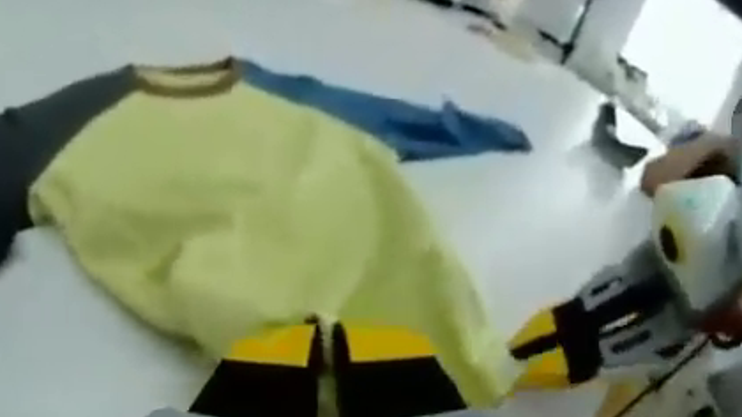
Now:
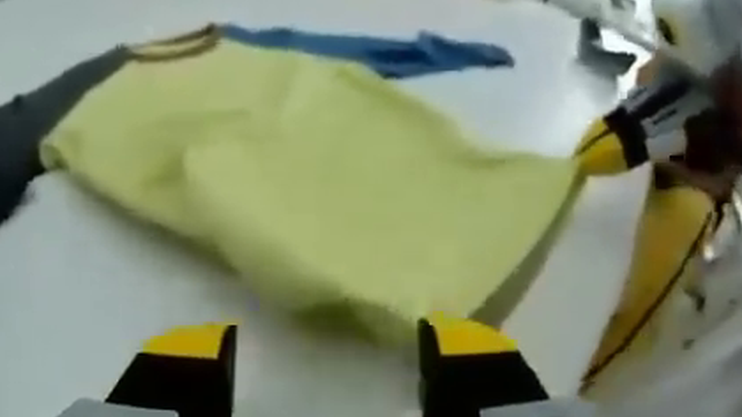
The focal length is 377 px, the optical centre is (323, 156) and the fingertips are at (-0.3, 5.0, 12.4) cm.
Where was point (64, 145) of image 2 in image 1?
[54, 196]
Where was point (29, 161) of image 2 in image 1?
[18, 205]
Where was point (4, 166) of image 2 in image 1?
out of view
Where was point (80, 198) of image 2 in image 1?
[68, 269]
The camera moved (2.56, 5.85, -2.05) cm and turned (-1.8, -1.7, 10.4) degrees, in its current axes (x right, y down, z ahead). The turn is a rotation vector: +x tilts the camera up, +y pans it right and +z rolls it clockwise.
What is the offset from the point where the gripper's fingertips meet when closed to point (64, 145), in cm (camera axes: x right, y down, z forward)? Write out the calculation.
Match in image 1: (54, 196)
Lens distortion: too large to triangulate
Depth ≈ 22.8 cm
Right of the camera ≈ -19.0 cm
Down from the camera ≈ -0.8 cm
From the fingertips = (right, down, depth) - fingertips = (-19.0, -0.8, 22.8) - (-0.3, 5.0, 12.4) = (-18.7, -5.8, 10.4) cm
Would the fingertips close on that exact spot? no
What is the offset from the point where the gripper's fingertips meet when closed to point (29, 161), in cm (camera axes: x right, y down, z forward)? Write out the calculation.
Match in image 1: (18, 205)
Lens distortion: too large to triangulate
Depth ≈ 21.1 cm
Right of the camera ≈ -21.3 cm
Down from the camera ≈ 0.4 cm
From the fingertips = (right, down, depth) - fingertips = (-21.3, 0.4, 21.1) - (-0.3, 5.0, 12.4) = (-21.0, -4.6, 8.7) cm
Would the fingertips close on that exact spot? no
